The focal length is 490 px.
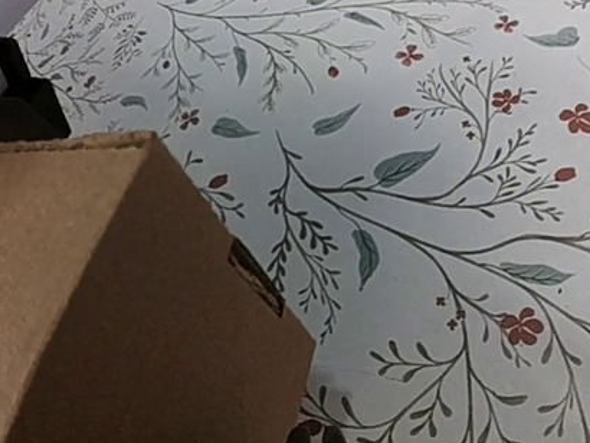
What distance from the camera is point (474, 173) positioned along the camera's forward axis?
7.89 inches

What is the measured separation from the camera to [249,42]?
292mm

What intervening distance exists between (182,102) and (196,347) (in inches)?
9.30

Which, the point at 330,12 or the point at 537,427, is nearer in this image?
the point at 537,427

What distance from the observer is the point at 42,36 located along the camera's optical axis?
0.43 meters

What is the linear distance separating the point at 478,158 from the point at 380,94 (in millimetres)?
62

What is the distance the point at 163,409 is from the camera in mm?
74

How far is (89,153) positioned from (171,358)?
1.42 inches

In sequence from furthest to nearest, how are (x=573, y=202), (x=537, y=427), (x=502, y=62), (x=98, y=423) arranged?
(x=502, y=62)
(x=573, y=202)
(x=537, y=427)
(x=98, y=423)

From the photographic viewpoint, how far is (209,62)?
300 mm

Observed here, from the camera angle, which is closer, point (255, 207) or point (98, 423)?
point (98, 423)

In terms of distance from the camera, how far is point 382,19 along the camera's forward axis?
25.7cm

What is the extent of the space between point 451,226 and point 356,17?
141 millimetres

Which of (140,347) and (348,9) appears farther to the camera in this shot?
(348,9)

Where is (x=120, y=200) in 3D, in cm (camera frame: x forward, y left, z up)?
(6.6, 2.5, 0.3)

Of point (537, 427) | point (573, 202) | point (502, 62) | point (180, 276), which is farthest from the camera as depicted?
point (502, 62)

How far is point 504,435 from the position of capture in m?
0.16

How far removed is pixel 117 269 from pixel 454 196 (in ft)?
0.54

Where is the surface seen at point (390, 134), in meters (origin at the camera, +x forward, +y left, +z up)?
(0.225, -0.045, 0.041)

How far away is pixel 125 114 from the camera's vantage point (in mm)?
314

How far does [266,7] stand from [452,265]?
8.24 inches

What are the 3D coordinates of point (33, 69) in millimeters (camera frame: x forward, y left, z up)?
(409, 251, 142)

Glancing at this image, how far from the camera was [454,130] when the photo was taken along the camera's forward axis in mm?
212
